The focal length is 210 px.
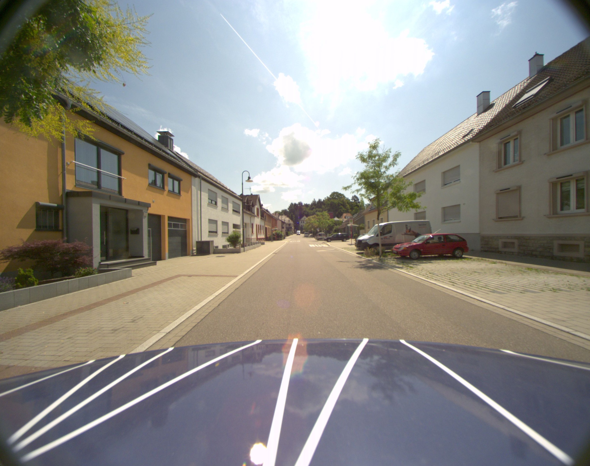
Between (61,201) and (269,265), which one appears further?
(269,265)

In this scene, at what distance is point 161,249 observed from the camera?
13275 mm

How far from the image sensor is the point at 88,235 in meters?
7.66

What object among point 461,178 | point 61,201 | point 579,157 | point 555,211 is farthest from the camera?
point 461,178

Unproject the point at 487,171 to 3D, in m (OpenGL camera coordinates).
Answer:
(11.82, 3.96, -12.82)

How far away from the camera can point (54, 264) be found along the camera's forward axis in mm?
6361

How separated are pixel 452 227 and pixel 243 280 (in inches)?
632

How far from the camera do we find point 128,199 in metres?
10.6

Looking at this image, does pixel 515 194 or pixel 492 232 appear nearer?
pixel 515 194

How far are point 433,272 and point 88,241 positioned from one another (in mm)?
13525

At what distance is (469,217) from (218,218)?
70.1 feet

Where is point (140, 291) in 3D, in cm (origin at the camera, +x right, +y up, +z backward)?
(-463, -166, -614)

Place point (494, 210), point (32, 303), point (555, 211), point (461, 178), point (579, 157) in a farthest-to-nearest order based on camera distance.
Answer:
point (461, 178) → point (494, 210) → point (555, 211) → point (579, 157) → point (32, 303)

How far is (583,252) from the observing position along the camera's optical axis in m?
8.43

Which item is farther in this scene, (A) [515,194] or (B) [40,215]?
(A) [515,194]

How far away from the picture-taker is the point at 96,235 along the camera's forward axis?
789cm

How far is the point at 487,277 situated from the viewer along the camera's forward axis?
7482 millimetres

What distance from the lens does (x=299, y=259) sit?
43.5ft

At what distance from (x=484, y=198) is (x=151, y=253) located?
20826 mm

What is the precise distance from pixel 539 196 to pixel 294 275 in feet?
40.8

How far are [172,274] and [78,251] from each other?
2927 mm

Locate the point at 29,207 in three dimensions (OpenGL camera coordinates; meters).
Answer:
(-8.68, 0.91, -6.74)

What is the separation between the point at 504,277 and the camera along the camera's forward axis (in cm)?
728
